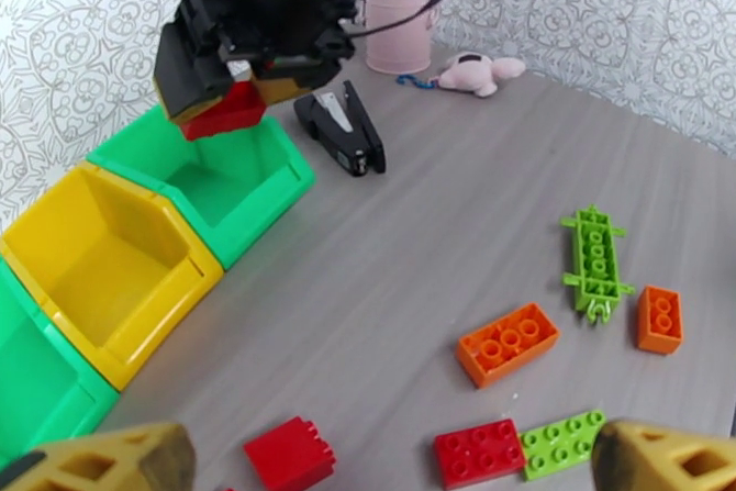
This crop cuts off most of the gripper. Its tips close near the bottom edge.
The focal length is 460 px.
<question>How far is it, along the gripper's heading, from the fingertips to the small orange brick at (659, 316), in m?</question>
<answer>Roughly 0.170 m.</answer>
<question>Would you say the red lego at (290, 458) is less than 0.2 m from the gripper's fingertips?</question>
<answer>yes</answer>
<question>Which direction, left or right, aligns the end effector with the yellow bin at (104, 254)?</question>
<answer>The answer is left.</answer>
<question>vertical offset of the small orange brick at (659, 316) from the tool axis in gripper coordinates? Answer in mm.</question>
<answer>It's 104 mm down in the gripper's frame.</answer>
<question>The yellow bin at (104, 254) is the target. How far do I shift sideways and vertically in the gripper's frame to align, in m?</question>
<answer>Go 0.260 m left and 0.102 m down.</answer>
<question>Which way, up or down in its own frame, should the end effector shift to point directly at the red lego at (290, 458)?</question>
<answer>Shift down.</answer>
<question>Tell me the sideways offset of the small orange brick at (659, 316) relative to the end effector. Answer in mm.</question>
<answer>205 mm right, more or less.</answer>
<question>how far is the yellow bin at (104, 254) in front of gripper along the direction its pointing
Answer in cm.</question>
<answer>The yellow bin at (104, 254): 26.1 cm.</answer>
